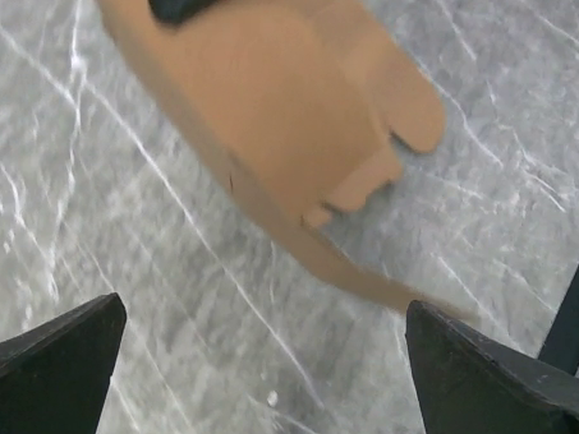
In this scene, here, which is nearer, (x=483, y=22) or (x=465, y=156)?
(x=465, y=156)

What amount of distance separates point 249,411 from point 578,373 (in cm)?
21.5

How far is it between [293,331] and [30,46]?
0.347 metres

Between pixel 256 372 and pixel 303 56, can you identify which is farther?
pixel 256 372

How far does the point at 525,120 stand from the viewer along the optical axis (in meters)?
0.403

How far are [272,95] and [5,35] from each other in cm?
38.8

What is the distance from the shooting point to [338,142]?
0.590 feet

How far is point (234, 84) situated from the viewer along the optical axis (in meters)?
0.190

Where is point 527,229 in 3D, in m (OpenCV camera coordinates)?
(0.172, 0.009, 0.363)

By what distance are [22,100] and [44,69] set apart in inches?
1.36

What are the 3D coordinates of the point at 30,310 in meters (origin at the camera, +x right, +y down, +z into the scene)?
(-0.183, 0.066, 0.345)

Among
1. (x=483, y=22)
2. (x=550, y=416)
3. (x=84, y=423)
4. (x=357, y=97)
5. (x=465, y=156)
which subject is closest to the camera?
(x=550, y=416)

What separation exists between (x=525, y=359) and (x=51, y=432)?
100mm

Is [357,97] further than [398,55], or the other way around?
[398,55]

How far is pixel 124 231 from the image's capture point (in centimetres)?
36.9

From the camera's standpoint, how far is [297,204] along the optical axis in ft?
0.615

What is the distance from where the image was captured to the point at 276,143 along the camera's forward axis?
18.7 cm

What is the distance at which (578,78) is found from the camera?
0.419m

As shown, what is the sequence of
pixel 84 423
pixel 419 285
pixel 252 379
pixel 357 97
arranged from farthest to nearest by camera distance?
1. pixel 419 285
2. pixel 252 379
3. pixel 357 97
4. pixel 84 423

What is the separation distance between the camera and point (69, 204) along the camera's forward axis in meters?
0.380

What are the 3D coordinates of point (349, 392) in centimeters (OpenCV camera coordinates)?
(3.9, 11.4, 31.7)

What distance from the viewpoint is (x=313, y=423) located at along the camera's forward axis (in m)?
0.309

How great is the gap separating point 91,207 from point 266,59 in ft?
0.809
